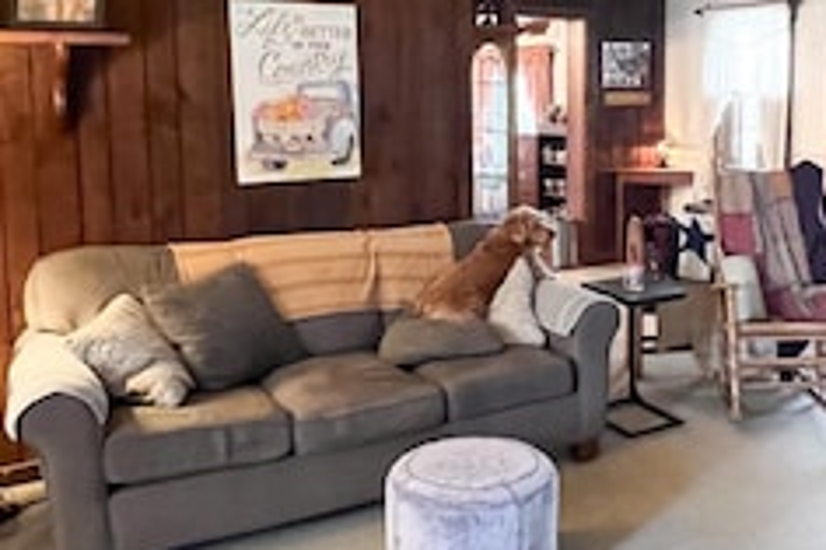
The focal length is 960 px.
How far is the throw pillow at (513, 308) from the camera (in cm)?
378.7
